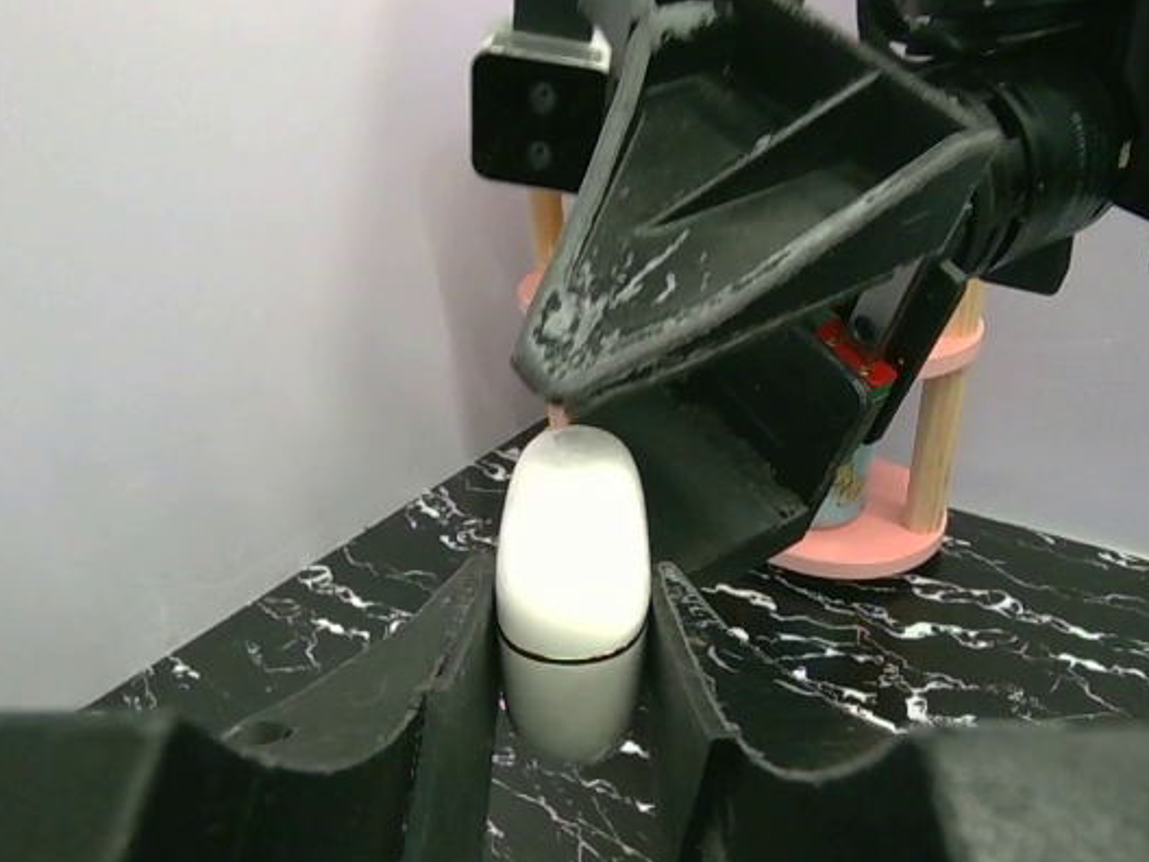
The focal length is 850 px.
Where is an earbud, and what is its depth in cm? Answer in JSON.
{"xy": [571, 543], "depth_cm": 11.9}
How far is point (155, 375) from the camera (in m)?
0.59
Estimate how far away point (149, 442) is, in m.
0.60
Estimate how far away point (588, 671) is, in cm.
11.6
